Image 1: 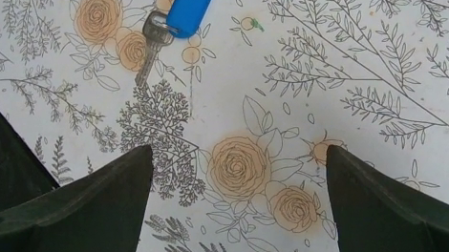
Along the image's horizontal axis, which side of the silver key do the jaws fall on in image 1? Right.
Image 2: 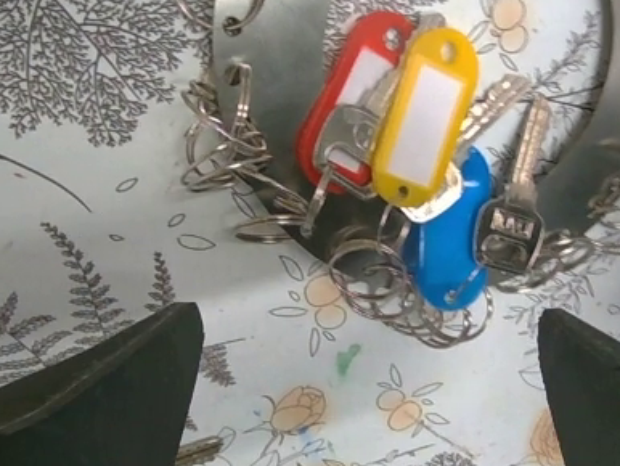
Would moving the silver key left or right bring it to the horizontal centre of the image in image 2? Left.
